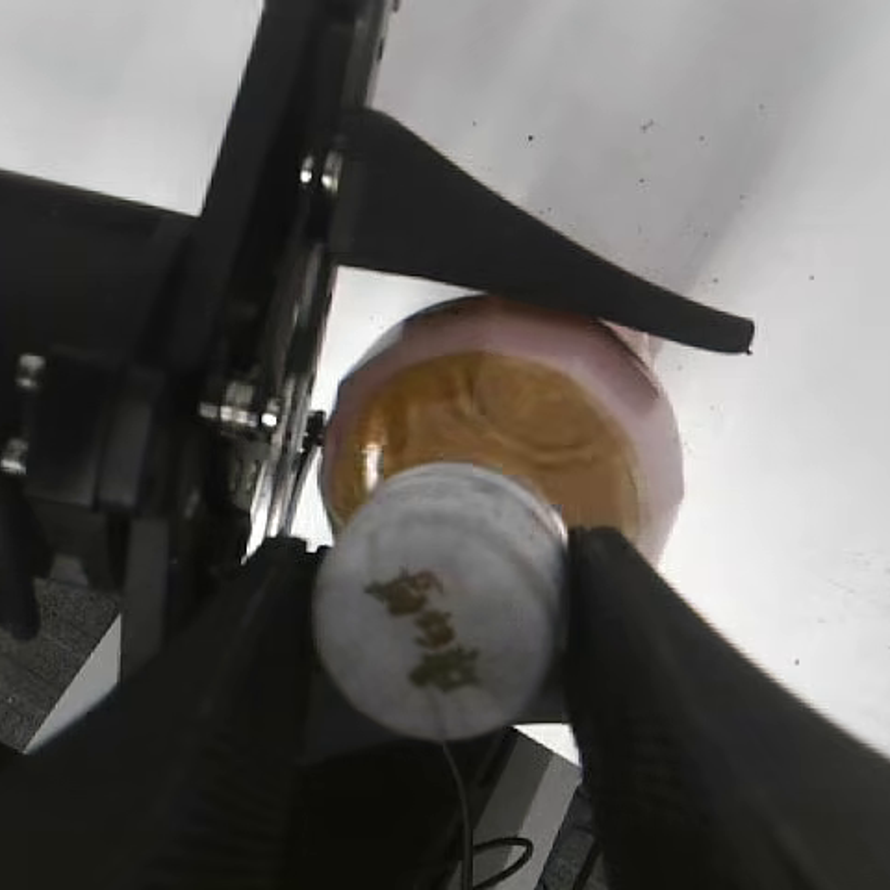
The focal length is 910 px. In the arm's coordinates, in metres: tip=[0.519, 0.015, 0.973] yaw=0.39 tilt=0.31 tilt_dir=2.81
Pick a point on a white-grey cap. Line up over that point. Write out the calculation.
White-grey cap: pixel (440, 597)
Going straight down, the gripper lands at: (438, 601)
Offset right in the picture ≈ 0.004 m
Offset up in the picture ≈ 0.009 m
Picture right, in the arm's axes = (cos(yaw), sin(yaw)) = (cos(0.39), sin(0.39)) = (0.925, 0.380)
Picture up, in the arm's axes = (-sin(yaw), cos(yaw)) = (-0.380, 0.925)
Move = offset right × picture right + offset up × picture up = 0.004 × (0.925, 0.380) + 0.009 × (-0.380, 0.925) = (0.000, 0.010) m
New position = tip + move = (0.519, 0.015) + (0.000, 0.010) = (0.519, 0.025) m
Distance to move = √(0.000² + 0.010²) = 0.010 m
Lined up before the move (within 0.02 m)? 0.010 < 0.02, so yes
